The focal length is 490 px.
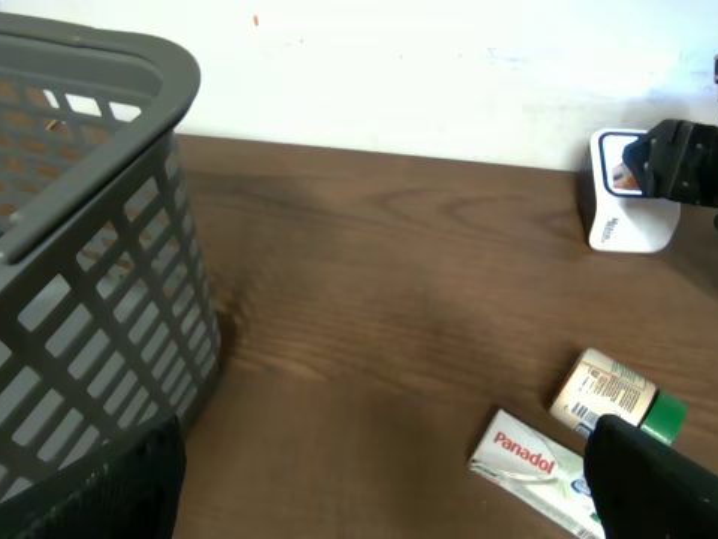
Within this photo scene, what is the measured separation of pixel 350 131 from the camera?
2.129ft

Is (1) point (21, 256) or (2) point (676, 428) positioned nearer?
(1) point (21, 256)

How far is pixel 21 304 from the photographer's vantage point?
200 millimetres

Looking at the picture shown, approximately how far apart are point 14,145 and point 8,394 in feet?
0.76

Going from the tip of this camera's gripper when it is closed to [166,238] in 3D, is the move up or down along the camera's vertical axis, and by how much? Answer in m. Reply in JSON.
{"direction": "up", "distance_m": 0.052}

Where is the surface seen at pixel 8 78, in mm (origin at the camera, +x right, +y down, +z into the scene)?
(-222, -121, 316)

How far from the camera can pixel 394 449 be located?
39.9 cm

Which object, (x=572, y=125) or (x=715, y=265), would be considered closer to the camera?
(x=715, y=265)

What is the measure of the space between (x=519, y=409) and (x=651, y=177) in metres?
0.23

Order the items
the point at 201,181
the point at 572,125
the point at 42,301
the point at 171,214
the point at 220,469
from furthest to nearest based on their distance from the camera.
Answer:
1. the point at 201,181
2. the point at 572,125
3. the point at 220,469
4. the point at 171,214
5. the point at 42,301

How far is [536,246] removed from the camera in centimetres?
53.6

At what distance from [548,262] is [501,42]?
24.4 centimetres

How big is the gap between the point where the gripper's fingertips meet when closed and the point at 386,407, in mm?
339

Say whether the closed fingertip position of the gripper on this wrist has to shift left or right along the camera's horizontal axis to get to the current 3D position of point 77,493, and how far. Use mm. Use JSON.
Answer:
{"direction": "left", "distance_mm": 43}

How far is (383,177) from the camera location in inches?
24.54

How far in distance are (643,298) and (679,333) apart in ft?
0.15

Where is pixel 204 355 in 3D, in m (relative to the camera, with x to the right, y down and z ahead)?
(-0.122, 0.068, 0.391)

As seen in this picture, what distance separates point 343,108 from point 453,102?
0.465ft

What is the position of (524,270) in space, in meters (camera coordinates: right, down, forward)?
(0.178, 0.001, 0.514)

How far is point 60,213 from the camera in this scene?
0.636 ft

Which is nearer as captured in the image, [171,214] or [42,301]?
[42,301]

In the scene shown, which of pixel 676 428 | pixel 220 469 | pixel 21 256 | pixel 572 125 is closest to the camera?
pixel 21 256

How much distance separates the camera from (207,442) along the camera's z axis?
16.16 inches

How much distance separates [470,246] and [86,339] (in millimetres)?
397

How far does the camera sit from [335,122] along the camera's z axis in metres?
0.64

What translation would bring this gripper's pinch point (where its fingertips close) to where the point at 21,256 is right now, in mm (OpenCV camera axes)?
(-128, -38, 89)

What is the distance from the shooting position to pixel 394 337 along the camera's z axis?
0.47m
